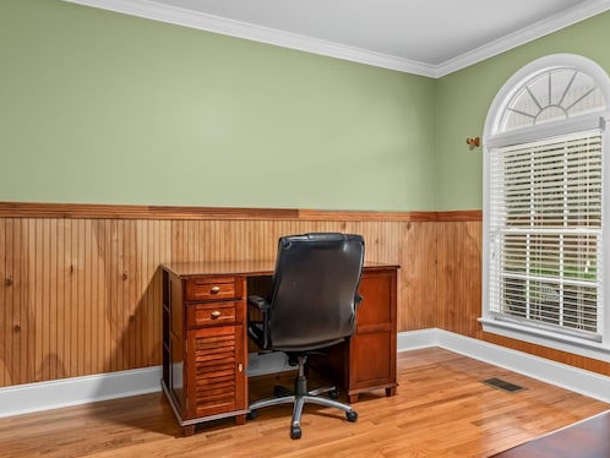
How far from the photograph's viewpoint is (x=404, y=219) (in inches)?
164

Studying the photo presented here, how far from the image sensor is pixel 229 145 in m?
3.48

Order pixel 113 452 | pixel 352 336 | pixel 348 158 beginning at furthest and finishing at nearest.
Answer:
pixel 348 158, pixel 352 336, pixel 113 452

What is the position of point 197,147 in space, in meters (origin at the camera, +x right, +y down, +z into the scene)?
(-0.76, -0.58, 3.38)

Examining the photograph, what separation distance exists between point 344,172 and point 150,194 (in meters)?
1.56

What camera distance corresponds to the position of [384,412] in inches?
108

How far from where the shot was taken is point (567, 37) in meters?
3.21

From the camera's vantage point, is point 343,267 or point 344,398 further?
point 344,398

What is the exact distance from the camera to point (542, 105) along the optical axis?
3461 millimetres

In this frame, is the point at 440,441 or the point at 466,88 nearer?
the point at 440,441

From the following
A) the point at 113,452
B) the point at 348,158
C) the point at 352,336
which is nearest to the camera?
the point at 113,452

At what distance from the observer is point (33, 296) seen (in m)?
2.92

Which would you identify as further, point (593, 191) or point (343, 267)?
point (593, 191)

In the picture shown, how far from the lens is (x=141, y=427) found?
259cm

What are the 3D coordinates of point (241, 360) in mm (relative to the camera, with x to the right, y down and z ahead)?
(-354, 744, 2601)

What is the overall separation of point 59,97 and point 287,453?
252 centimetres

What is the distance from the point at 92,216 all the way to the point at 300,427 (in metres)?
1.87

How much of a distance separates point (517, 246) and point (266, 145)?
2.14 m

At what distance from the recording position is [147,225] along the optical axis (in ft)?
10.5

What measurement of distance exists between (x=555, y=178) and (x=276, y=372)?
8.32 feet

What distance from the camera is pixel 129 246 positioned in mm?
3159

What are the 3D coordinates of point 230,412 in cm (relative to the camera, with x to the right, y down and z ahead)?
(-41, 102, 256)

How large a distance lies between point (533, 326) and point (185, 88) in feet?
10.2
